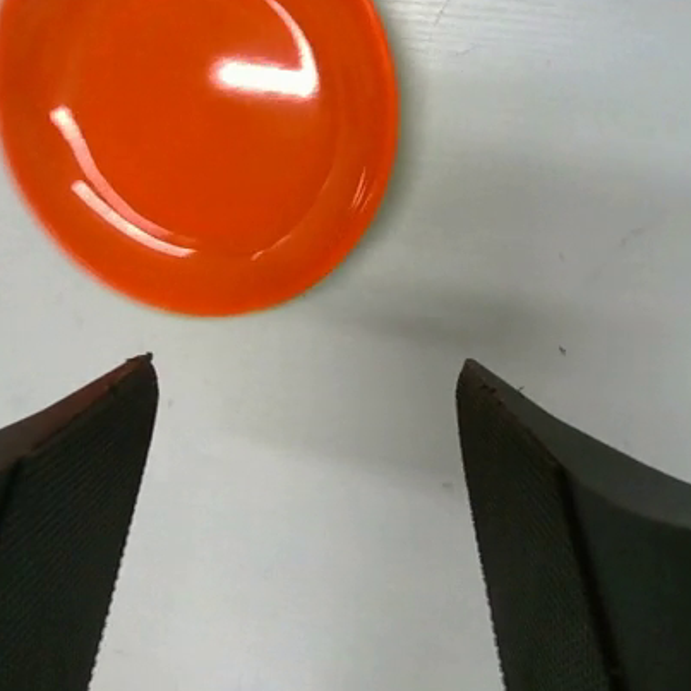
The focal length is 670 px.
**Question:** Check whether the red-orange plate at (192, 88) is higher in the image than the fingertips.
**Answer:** Yes.

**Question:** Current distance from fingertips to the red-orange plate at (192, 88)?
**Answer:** About 143 millimetres.

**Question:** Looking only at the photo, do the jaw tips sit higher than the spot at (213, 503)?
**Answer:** Yes.

